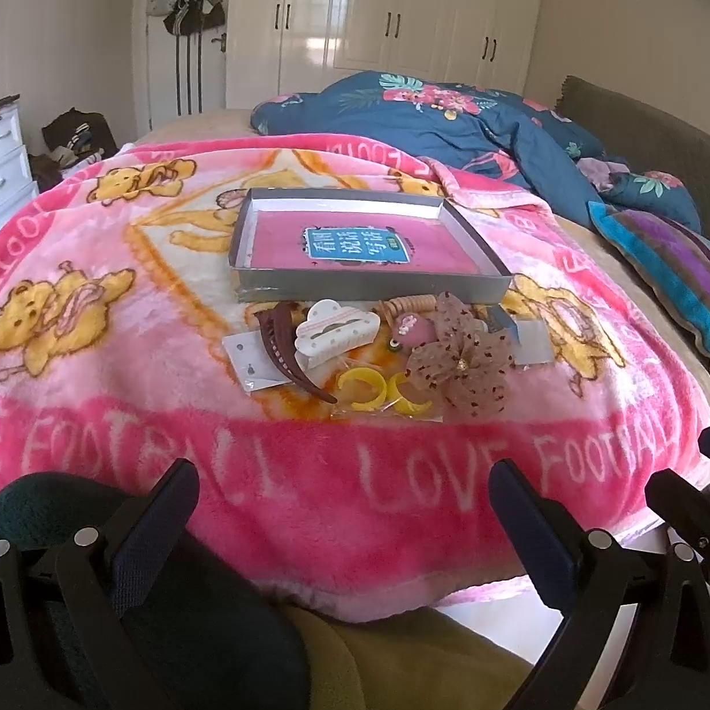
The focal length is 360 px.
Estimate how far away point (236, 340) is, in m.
0.282
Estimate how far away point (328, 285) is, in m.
0.336
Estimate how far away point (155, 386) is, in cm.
24.7
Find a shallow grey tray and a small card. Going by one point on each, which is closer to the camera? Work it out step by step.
Shallow grey tray: at (256, 284), depth ≈ 32.4 cm
Small card: at (362, 245), depth ≈ 42.6 cm
Depths: 32.4 < 42.6
Answer: shallow grey tray
